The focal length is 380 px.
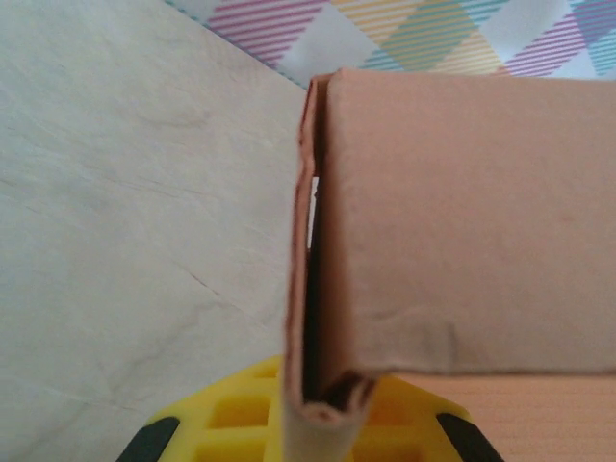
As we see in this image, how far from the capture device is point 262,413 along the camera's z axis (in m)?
0.071

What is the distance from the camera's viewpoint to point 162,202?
20.4 centimetres

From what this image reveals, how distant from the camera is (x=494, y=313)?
4.5 centimetres

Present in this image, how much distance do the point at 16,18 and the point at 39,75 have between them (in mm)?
39

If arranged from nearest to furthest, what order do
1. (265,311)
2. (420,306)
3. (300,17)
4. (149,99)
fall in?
(420,306) < (265,311) < (149,99) < (300,17)

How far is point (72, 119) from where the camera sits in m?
0.191

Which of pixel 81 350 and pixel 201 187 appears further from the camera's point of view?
pixel 201 187

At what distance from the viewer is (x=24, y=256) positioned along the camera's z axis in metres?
0.144

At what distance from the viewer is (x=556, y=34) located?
48.5cm

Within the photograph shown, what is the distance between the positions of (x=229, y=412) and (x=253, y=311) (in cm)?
13.9

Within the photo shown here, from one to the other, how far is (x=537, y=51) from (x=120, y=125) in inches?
21.33

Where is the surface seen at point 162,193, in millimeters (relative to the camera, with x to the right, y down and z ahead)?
(-77, -21, 207)

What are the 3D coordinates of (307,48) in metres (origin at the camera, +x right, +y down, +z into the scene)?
(0.005, -0.202, 0.413)

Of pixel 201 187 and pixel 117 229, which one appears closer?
pixel 117 229

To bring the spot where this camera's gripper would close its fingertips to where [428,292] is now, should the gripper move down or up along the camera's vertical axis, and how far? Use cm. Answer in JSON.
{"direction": "up", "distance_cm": 2.8}

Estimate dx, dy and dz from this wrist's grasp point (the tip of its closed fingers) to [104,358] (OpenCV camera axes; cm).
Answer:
(-7.8, 1.4, 5.2)

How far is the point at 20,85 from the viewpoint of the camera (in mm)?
181

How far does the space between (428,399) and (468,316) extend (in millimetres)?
30

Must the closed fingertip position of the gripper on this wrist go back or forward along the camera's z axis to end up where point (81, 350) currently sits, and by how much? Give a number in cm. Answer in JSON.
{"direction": "forward", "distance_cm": 4.8}

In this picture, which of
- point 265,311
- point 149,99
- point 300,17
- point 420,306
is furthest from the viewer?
point 300,17

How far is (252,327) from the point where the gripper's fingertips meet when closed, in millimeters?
114

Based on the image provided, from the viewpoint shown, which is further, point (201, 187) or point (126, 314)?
point (201, 187)

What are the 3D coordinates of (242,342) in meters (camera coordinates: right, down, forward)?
(-0.031, 0.056, 0.193)

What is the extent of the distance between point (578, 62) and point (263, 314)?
606mm

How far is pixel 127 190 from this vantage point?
192mm

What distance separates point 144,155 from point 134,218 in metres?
0.045

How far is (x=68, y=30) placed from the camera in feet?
0.729
